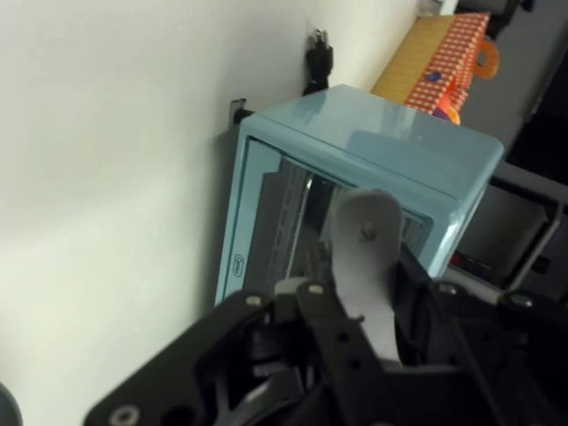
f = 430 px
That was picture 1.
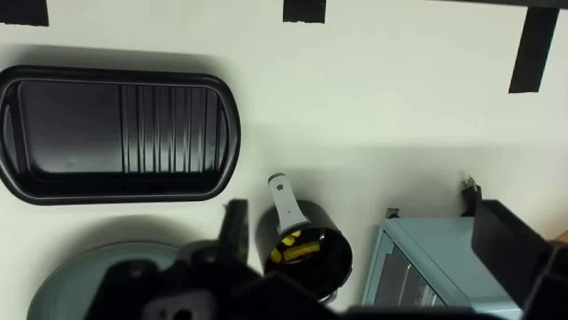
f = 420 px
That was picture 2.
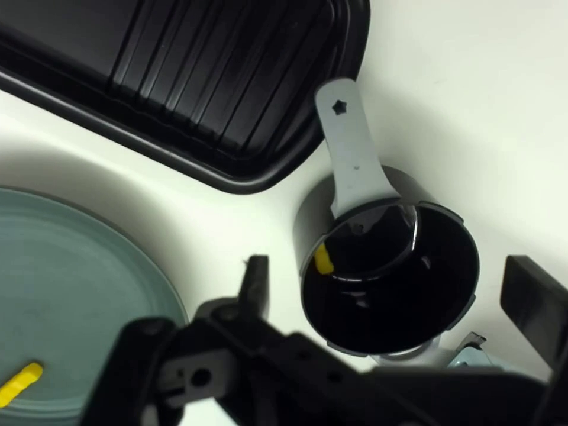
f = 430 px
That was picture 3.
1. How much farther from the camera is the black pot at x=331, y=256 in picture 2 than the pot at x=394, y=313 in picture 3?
229 millimeters
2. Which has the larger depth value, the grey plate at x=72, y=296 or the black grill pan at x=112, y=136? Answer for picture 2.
the grey plate
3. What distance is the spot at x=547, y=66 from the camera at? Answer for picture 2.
roughly 570 millimeters
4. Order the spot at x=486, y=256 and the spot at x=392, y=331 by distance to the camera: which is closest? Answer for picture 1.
the spot at x=392, y=331
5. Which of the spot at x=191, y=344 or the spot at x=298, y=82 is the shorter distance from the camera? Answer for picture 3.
the spot at x=191, y=344
